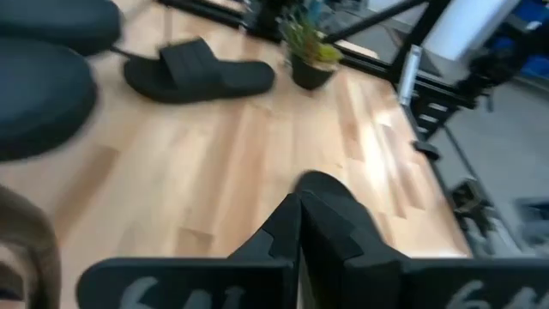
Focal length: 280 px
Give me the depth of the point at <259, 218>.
~34.2 centimetres.
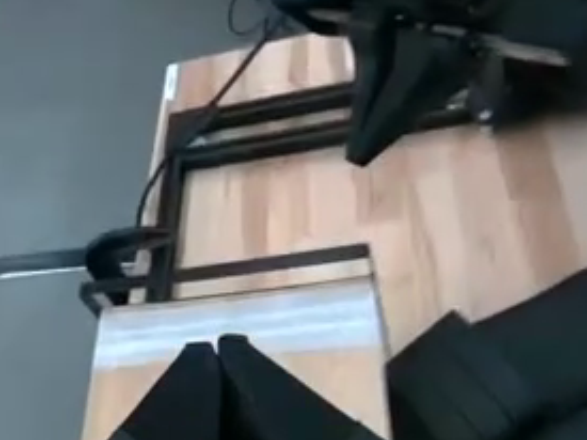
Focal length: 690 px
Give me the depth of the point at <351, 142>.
~41.6 centimetres.
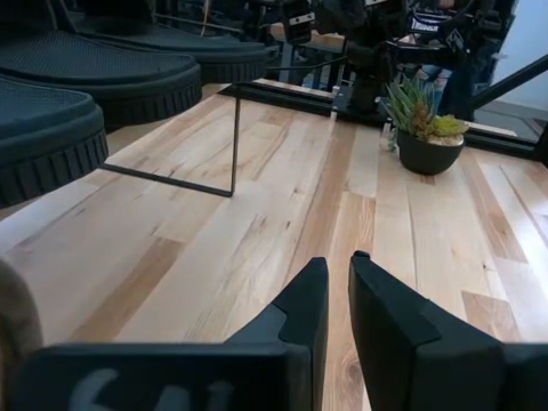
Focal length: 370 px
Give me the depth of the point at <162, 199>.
~43.2 centimetres.
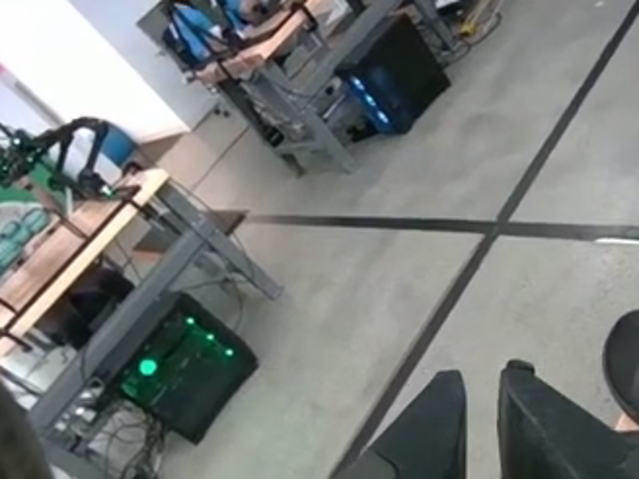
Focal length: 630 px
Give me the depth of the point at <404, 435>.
~7.5 centimetres.
